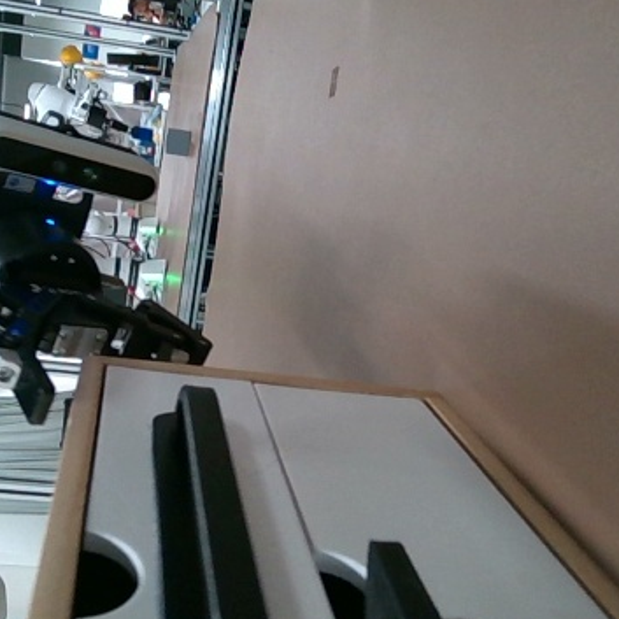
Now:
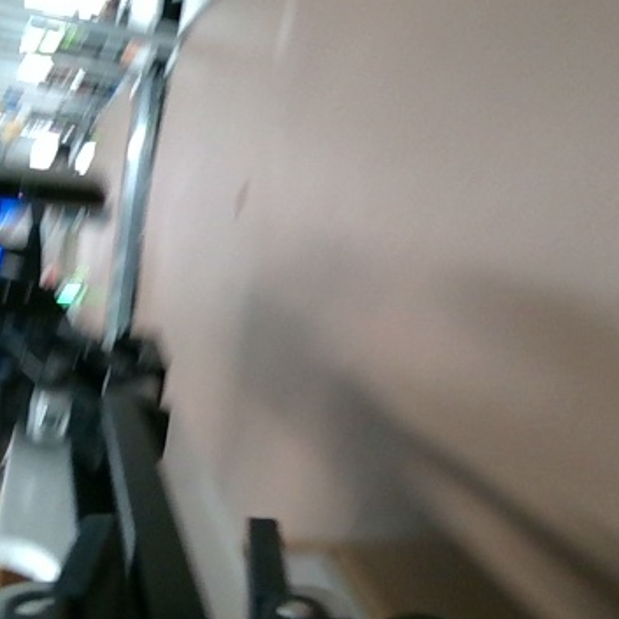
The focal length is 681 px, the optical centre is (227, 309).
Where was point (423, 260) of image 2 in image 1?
[540, 75]
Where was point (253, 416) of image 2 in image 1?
[341, 294]
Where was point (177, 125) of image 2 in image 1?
[262, 30]
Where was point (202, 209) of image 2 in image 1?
[288, 106]
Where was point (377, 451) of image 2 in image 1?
[481, 288]
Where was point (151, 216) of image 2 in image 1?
[233, 131]
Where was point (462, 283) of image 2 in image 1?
[587, 84]
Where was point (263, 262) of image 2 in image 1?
[356, 136]
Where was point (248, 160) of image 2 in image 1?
[340, 38]
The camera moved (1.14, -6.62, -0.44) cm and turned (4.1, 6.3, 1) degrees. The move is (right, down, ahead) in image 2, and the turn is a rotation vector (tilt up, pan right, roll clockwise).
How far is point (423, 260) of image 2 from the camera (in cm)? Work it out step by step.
Same point in image 1: (540, 75)
Lens distortion: small
With the camera's turn undone = (540, 75) rotated by (-4.1, -6.3, -1) degrees = (444, 132)
Shift in y = 132 − 260 = -128 px
Pixels from centre = 132 − 309 = -177 px
Depth = (focal length × move down − pixels from centre × move ahead) ÷ shift = (681 × (-6.62) − (-177) × (-0.44)) ÷ (-128) = (-4508.22 − 77.88) ÷ (-128) = -4586.1 ÷ (-128) = 35.8 cm
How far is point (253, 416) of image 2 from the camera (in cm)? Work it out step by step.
Same point in image 1: (341, 294)
Lens distortion: small
With the camera's turn undone = (341, 294) rotated by (-4.1, -6.3, -1) degrees = (265, 341)
Shift in y = 341 − 416 = -75 px
Pixels from centre = 341 − 309 = 32 px
Depth = (focal length × move down − pixels from centre × move ahead) ÷ shift = (681 × (-6.62) − 32 × (-0.44)) ÷ (-75) = (-4508.22 − (-14.08)) ÷ (-75) = -4494.14 ÷ (-75) = 59.9 cm
